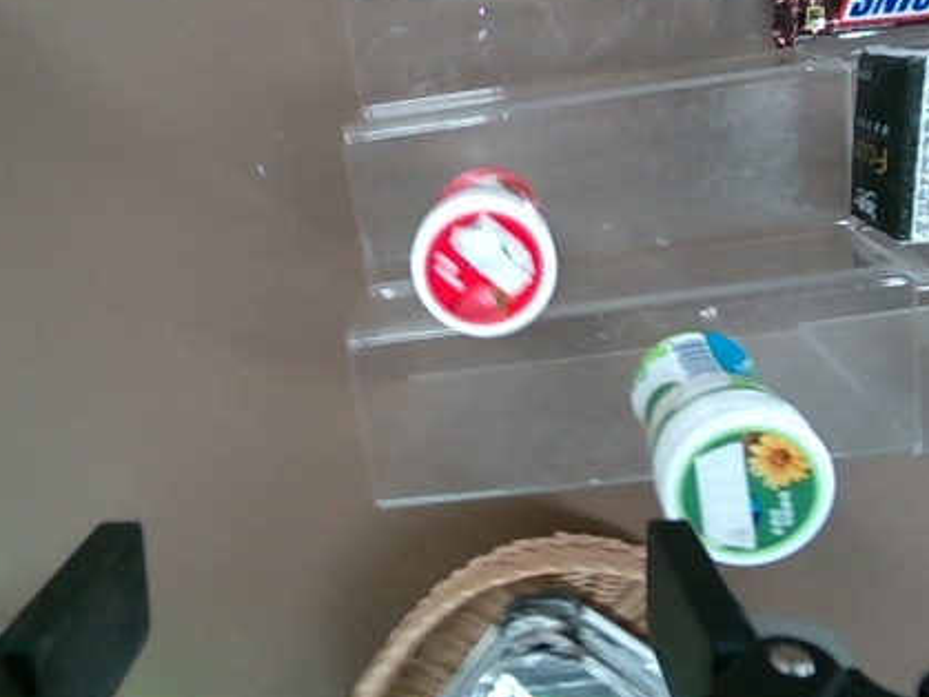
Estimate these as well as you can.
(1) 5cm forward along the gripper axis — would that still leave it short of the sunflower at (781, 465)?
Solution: yep
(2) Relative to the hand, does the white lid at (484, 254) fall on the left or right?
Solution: right
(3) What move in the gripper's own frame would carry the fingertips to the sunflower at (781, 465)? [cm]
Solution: 11.2 right, then 3.4 down, then 11.0 forward
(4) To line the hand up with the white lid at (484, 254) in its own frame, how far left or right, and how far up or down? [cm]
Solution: 2.0 right, then 2.4 up
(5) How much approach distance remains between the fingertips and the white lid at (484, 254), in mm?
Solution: 171
